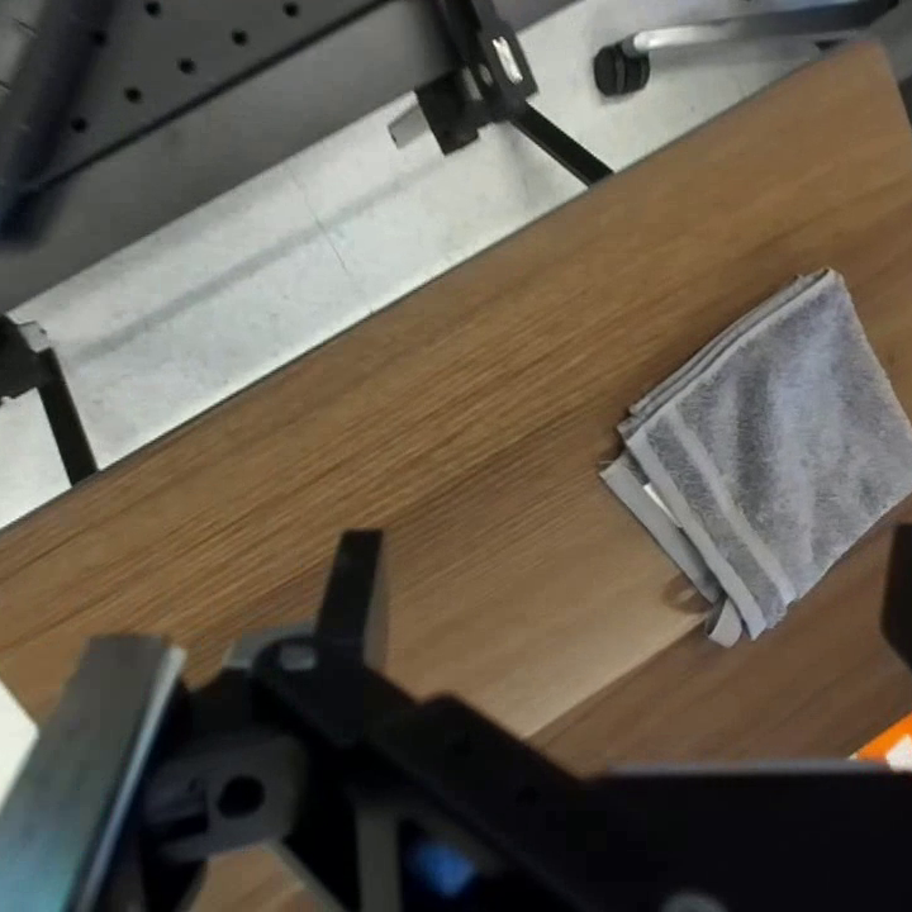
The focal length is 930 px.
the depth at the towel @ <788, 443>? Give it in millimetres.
Roughly 616 mm.
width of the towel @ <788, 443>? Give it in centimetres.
19.5 cm, roughly.
